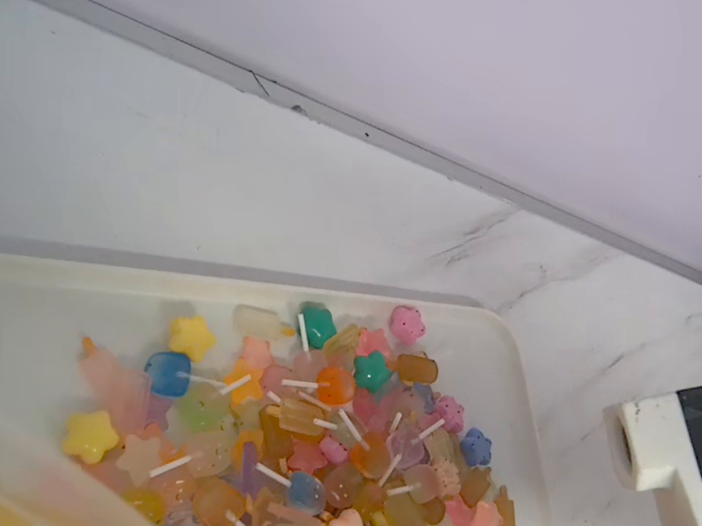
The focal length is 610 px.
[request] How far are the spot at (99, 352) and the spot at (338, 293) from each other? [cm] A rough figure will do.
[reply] approx 14 centimetres
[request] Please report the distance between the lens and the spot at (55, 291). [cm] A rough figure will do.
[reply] About 30 centimetres.
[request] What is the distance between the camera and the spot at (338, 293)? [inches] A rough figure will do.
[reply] Looks like 15 inches.
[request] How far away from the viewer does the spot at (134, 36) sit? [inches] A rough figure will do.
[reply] Estimated at 16 inches.
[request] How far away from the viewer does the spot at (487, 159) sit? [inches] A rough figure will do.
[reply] Approximately 21 inches.
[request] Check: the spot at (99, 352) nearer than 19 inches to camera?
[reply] yes
